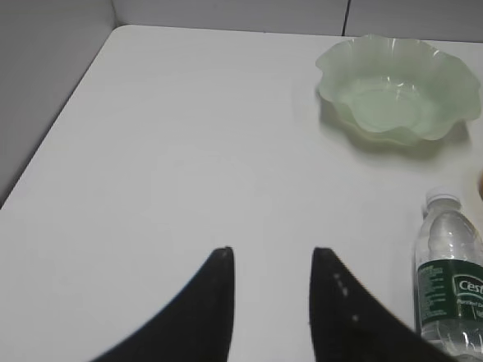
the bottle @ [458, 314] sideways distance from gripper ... Right by 14.4 cm
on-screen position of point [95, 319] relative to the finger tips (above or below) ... Below
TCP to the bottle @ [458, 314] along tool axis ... 14.6 cm
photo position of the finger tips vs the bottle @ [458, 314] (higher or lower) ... Higher
